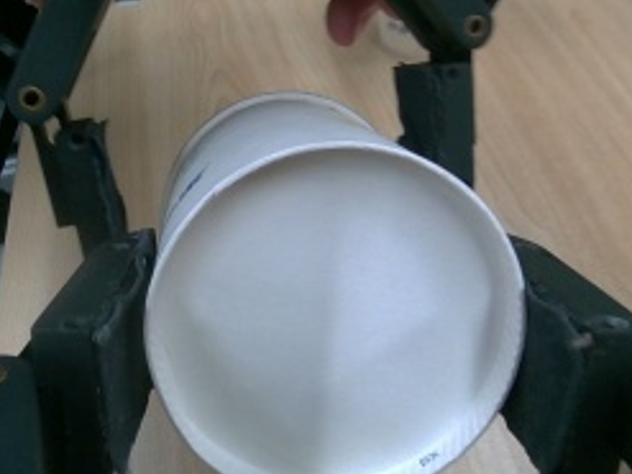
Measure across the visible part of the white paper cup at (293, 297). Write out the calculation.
Real size ≈ 5.4 cm
Edges: (158, 272), (520, 339)
Size in the image = √((520 - 158)² + (339 - 272)²) = 368 px
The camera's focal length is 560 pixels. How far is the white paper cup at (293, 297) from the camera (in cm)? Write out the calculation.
Depth = focal length · real size / size in the image = 560 · 5.4 / 368 = 8.2 cm
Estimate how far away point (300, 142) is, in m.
0.08
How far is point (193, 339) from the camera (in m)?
0.08
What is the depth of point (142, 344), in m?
0.08
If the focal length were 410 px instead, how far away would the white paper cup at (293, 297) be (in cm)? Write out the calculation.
Depth = focal length · real size / size in the image = 410 · 5.4 / 368 = 6.0 cm
